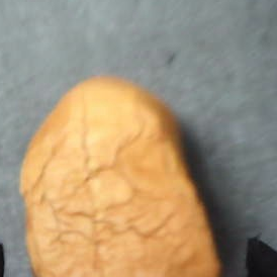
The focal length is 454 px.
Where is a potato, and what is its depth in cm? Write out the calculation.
Location: (116, 240)
Edge pixels: (31, 264), (205, 211)
Apparent span = √((205 - 31)² + (264 - 211)²) = 182 px
Physical span ≈ 4.9 cm
Distance from the camera = focal length · physical span / apparent span = 454 · 4.9 / 182 = 12.2 cm
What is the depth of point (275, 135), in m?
0.17
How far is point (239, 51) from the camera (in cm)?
17.7
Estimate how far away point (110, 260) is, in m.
0.12
